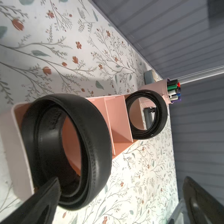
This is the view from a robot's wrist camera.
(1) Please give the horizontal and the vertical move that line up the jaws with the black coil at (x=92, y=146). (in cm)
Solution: 2.5 centimeters left, 1.2 centimeters up
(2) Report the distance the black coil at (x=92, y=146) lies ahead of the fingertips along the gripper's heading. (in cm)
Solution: 2.5 centimeters
